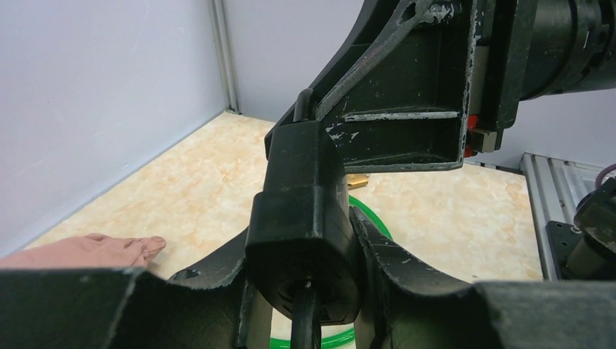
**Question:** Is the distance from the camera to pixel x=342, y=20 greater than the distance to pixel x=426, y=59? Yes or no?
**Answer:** yes

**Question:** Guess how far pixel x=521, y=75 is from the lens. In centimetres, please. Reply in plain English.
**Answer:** The depth is 12.4 centimeters.

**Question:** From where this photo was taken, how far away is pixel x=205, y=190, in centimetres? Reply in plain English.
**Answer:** It's about 57.0 centimeters away.

